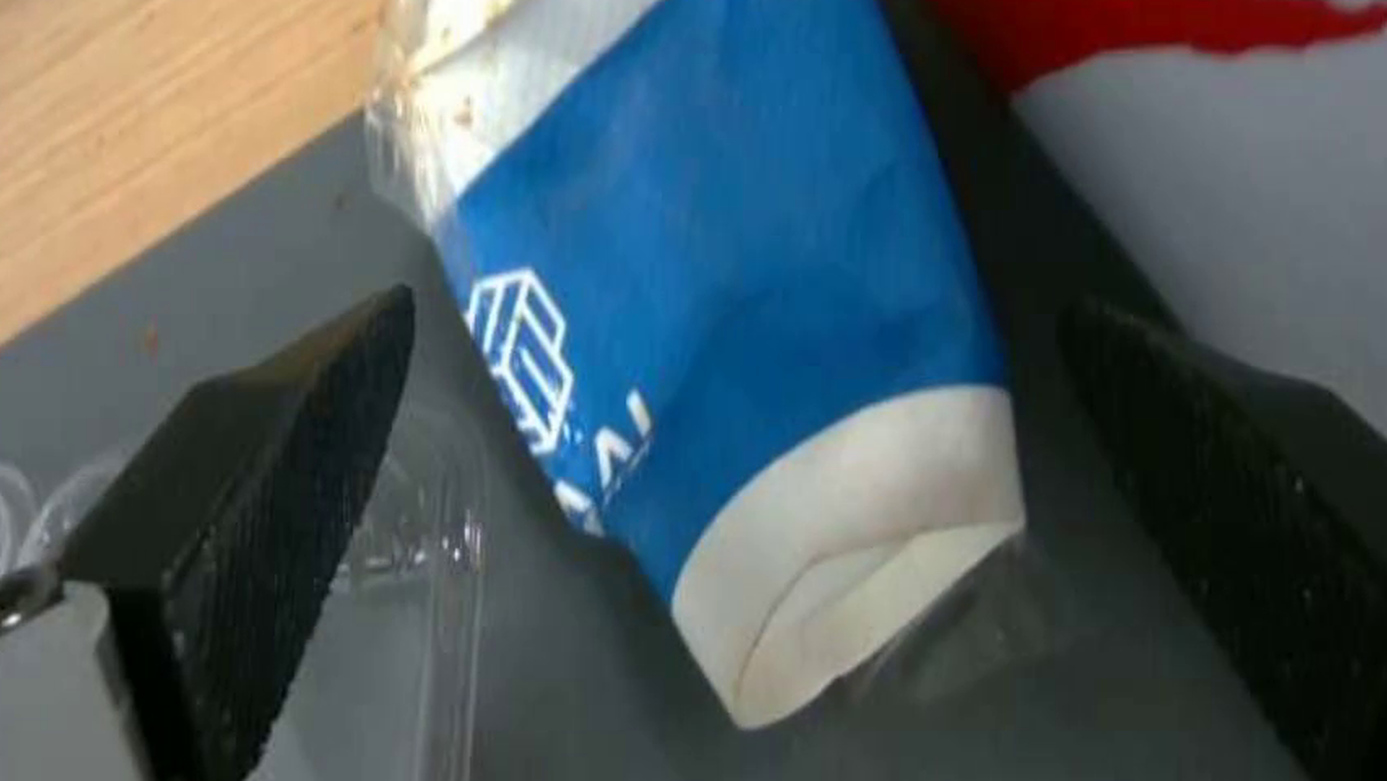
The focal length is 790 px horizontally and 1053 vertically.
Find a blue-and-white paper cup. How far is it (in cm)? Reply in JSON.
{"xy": [716, 228], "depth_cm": 13.8}
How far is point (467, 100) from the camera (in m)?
0.145
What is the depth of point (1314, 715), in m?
0.077
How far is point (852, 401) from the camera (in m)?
0.112
